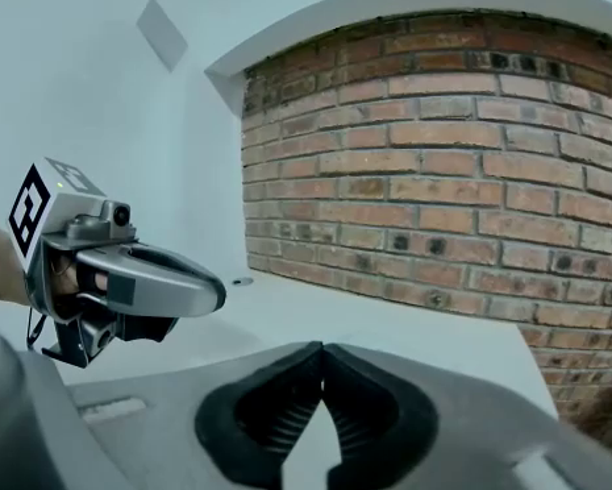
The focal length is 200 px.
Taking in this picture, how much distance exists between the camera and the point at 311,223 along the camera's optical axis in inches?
21.20

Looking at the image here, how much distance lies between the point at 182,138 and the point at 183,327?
1.658ft

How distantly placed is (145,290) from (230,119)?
2.236 feet

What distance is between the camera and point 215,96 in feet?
1.74

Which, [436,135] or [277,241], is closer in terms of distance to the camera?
[436,135]

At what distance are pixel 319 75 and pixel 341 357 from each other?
623mm

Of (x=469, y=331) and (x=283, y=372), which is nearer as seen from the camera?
(x=283, y=372)

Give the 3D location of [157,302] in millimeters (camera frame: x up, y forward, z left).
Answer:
(-37, 111, 97)

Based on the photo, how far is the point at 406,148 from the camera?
1.227 feet

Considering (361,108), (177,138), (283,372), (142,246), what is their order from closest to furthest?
(283,372), (142,246), (361,108), (177,138)

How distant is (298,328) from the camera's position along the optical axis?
38.0 cm

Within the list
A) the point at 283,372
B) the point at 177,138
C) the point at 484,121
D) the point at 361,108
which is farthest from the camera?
the point at 177,138

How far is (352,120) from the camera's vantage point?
0.42m

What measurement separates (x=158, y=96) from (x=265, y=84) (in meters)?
0.33

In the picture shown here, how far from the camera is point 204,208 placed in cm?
58.0

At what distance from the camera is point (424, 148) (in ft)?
1.16

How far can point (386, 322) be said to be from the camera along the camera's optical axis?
385 mm

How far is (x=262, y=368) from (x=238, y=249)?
0.65 meters

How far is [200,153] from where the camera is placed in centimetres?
54.1

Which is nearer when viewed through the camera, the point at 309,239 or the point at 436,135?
the point at 436,135

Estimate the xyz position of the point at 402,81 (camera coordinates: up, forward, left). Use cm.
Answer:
(37.1, 34.0, -21.1)

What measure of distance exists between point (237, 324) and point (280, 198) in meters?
0.37

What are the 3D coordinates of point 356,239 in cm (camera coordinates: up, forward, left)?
(1.5, 47.6, -12.3)
